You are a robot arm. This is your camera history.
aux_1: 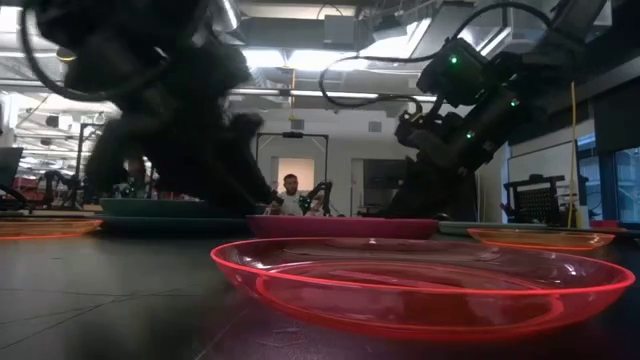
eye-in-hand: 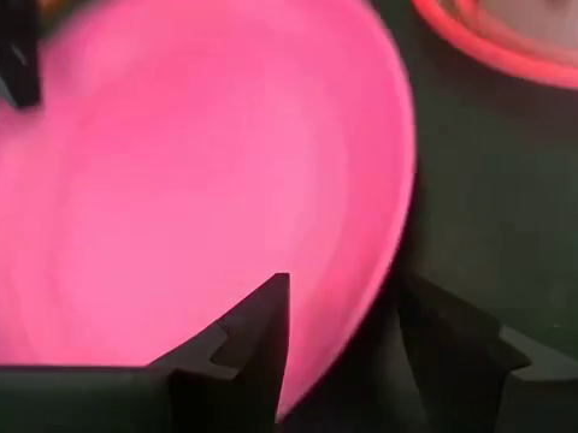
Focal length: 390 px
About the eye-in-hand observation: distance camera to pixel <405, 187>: 10.4 cm.
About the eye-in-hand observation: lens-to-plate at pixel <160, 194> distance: 15.5 cm.
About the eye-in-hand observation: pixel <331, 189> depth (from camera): 12.8 cm.
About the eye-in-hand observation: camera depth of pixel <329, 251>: 12.1 cm.
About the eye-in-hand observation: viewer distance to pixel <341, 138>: 13.0 cm.
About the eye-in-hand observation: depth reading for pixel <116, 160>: 16.8 cm.
